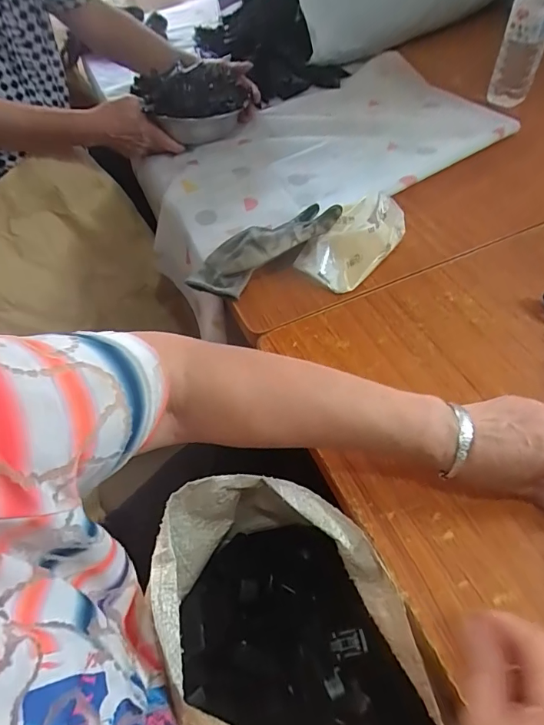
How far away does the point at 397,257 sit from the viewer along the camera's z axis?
58.3cm

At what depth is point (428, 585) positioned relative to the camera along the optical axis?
360 mm

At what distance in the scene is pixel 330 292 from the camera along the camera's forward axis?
0.55 meters

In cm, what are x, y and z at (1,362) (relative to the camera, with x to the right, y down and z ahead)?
(-13.1, 0.0, 21.1)

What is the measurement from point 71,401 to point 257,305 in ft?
1.15

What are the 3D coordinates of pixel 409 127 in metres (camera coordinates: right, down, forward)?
(0.233, -0.398, 0.741)

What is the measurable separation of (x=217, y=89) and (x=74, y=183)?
0.961 ft

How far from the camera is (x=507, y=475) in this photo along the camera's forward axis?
1.147 ft

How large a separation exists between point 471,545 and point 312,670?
0.18 metres

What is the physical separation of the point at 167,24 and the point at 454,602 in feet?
4.37

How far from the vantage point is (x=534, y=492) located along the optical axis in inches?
14.75

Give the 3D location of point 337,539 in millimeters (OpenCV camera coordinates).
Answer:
(55, 149, 368)

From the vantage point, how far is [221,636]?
397 mm

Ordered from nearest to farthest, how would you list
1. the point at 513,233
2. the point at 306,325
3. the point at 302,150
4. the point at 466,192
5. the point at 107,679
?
the point at 107,679 → the point at 306,325 → the point at 513,233 → the point at 466,192 → the point at 302,150

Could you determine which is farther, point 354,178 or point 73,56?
point 73,56

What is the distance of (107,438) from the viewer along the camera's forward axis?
0.25m

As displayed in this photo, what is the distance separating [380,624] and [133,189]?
801 millimetres

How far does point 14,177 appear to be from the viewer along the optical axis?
0.68 m

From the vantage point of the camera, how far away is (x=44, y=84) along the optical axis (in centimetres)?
85.4

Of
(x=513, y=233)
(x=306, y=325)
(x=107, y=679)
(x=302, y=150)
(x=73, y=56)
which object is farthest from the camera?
(x=73, y=56)

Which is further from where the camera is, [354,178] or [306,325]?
[354,178]

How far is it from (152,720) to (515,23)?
1002mm

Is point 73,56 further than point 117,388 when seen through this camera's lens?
Yes
